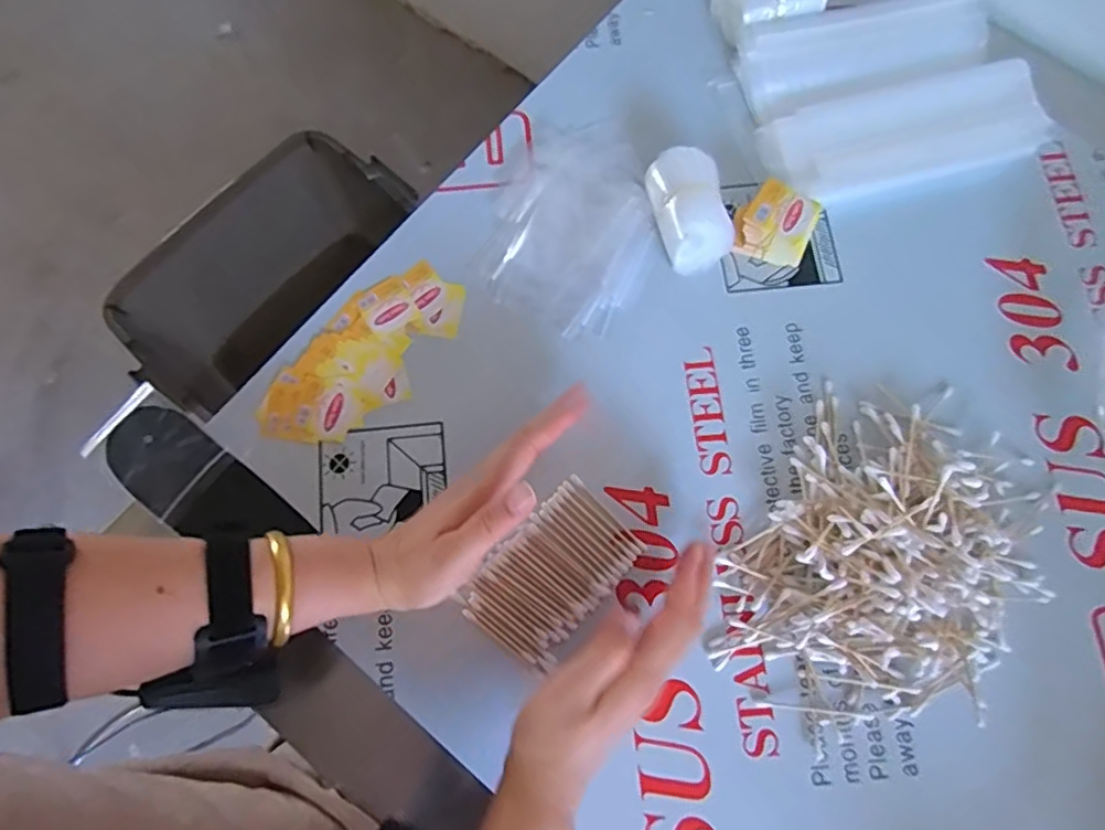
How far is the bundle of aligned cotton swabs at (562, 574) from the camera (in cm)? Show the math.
Opposite edges: (615, 517), (492, 639)
Real span: about 11.8 cm
Apparent span = sqrt((615 - 492)^2 + (639 - 517)^2) = 173 px
Focal length: about 650 px
Distance from the camera = focal length * real span / apparent span = 650 * 11.8 / 173 = 44.3 cm
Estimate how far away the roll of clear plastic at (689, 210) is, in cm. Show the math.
Opposite edges: (671, 147), (707, 269)
Real span: about 9.6 cm
Apparent span = sqrt((707 - 671)^2 + (269 - 147)^2) = 127 px
Distance from the camera = focal length * real span / apparent span = 650 * 9.6 / 127 = 49.1 cm
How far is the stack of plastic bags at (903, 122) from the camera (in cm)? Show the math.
Opposite edges: (766, 168), (1039, 101)
Real span: about 22.2 cm
Apparent span = sqrt((1039 - 766)^2 + (168 - 101)^2) = 281 px
Distance from the camera = focal length * real span / apparent span = 650 * 22.2 / 281 = 51.4 cm
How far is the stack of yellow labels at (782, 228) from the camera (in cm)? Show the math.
Opposite edges: (788, 185), (756, 260)
Real span: about 6.1 cm
Apparent span = sqrt((788 - 756)^2 + (260 - 185)^2) = 82 px
Distance from the camera = focal length * real span / apparent span = 650 * 6.1 / 82 = 48.4 cm
